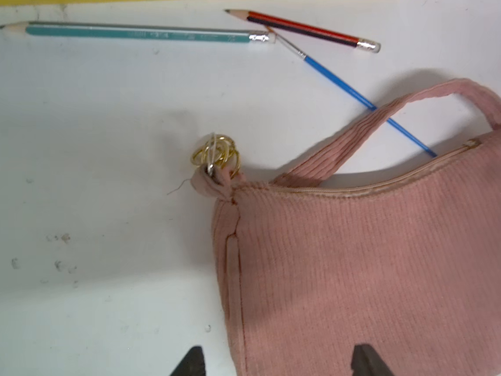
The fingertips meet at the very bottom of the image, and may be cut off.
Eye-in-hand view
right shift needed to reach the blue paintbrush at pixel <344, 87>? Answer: Yes.
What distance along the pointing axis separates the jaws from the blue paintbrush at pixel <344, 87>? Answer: About 17.2 cm, forward only.
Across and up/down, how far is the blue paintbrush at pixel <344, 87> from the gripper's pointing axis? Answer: It's 4.7 cm right and 5.3 cm up.
